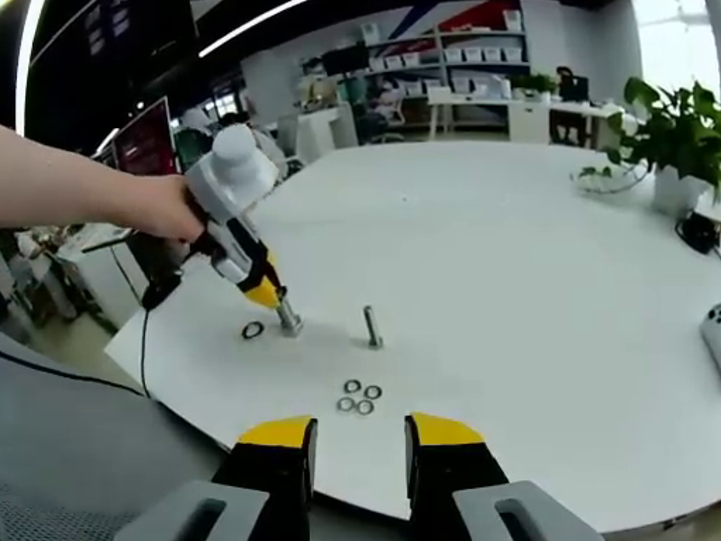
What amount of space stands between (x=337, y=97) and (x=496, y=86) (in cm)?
223.4

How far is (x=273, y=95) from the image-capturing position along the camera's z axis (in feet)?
15.49

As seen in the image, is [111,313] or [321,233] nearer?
[321,233]

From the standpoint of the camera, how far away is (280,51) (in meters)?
4.28

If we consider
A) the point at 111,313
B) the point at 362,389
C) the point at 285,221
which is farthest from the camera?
the point at 111,313

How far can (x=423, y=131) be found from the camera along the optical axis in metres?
4.56

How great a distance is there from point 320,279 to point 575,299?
390 millimetres

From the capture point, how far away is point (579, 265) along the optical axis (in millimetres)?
378

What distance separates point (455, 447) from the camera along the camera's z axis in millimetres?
79

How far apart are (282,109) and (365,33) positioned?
213.3 cm

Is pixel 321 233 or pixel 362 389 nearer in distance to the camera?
pixel 362 389

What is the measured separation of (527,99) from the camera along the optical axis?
2484mm

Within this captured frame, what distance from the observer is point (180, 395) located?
0.33m

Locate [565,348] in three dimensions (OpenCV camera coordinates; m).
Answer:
(0.238, 0.086, 0.276)

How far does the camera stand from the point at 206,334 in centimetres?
42.4

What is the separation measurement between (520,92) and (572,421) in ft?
11.31

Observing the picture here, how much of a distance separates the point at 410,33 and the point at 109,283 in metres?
5.42

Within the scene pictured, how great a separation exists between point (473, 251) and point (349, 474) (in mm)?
374

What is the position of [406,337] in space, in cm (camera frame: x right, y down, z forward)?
(5.5, 7.9, 34.7)

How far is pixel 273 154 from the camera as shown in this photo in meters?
2.17

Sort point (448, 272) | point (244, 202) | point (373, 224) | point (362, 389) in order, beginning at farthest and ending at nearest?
point (373, 224) > point (448, 272) > point (362, 389) > point (244, 202)

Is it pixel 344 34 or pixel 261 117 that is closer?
pixel 344 34

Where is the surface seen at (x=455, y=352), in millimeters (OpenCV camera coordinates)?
(107, 91, 313)
